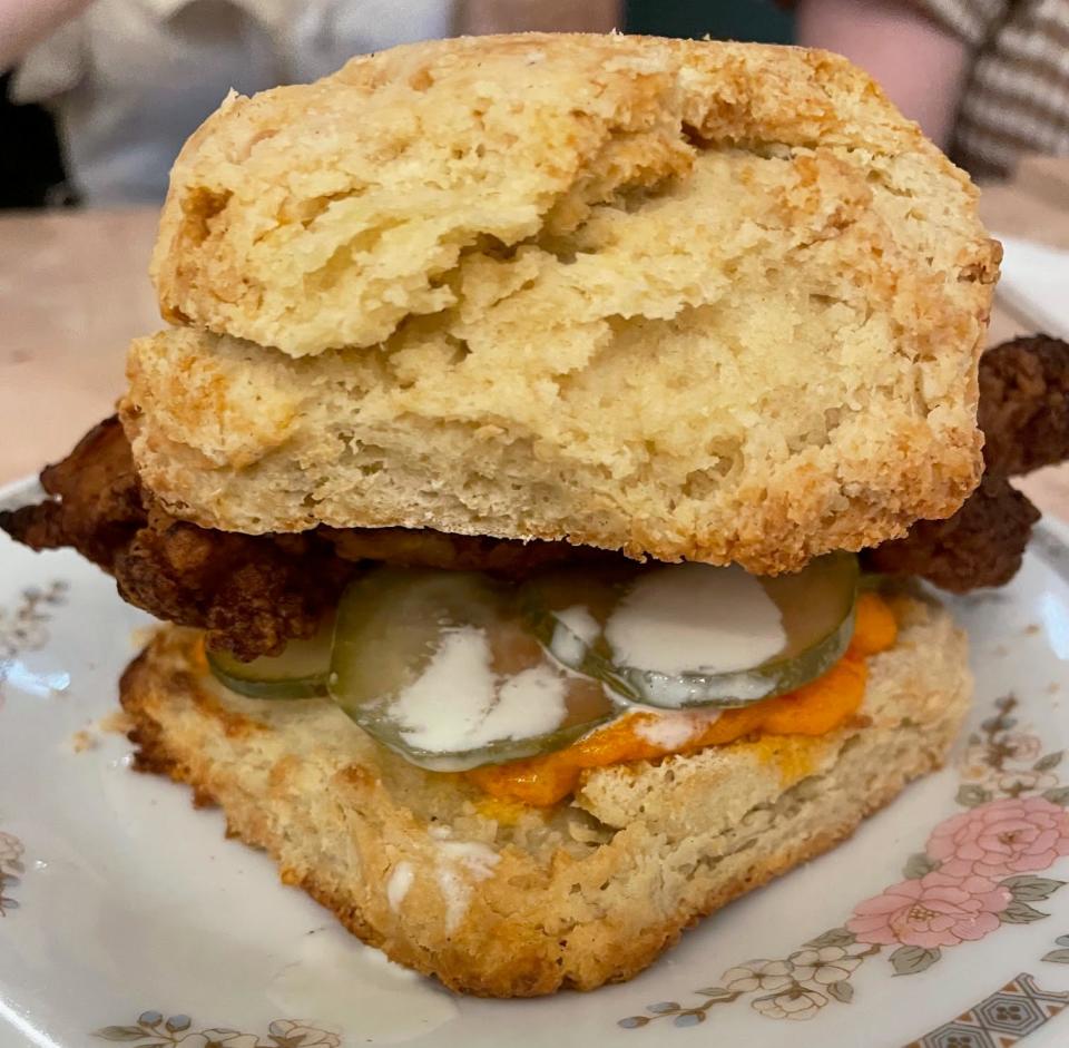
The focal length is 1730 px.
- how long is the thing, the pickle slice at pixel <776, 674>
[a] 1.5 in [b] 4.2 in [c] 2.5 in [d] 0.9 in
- [a]
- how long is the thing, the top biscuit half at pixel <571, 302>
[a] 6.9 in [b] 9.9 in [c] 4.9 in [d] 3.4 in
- [d]
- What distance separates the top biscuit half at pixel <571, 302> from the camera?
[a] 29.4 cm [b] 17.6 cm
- [b]
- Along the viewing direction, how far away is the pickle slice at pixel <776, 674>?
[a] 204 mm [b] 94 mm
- [a]
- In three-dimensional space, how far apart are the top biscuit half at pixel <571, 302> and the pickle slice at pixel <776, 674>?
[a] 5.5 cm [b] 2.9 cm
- [a]
